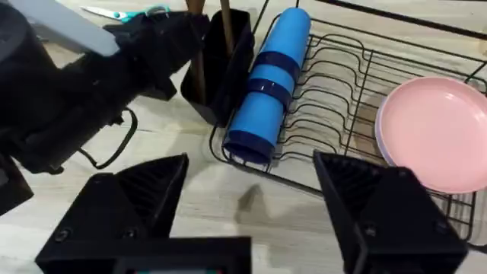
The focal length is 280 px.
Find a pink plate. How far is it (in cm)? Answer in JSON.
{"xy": [431, 116], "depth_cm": 43.6}
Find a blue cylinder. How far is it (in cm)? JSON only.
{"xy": [251, 139], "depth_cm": 38.1}
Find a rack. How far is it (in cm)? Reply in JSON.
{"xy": [354, 71], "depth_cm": 50.4}
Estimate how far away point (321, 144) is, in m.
0.466
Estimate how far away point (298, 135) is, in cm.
47.3
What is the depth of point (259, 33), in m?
0.549
